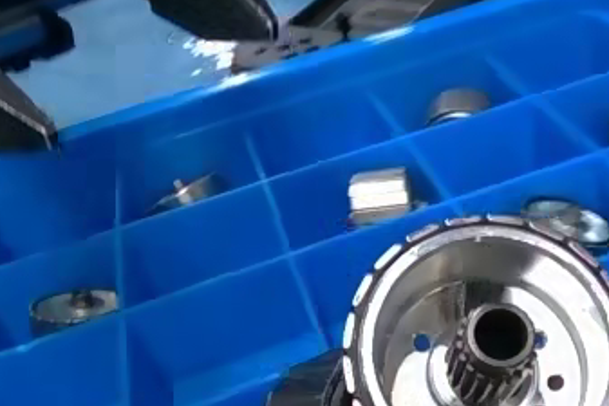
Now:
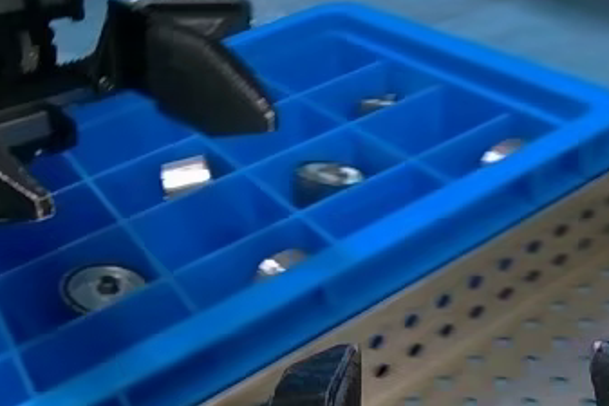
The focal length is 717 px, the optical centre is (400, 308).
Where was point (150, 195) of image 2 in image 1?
[332, 220]
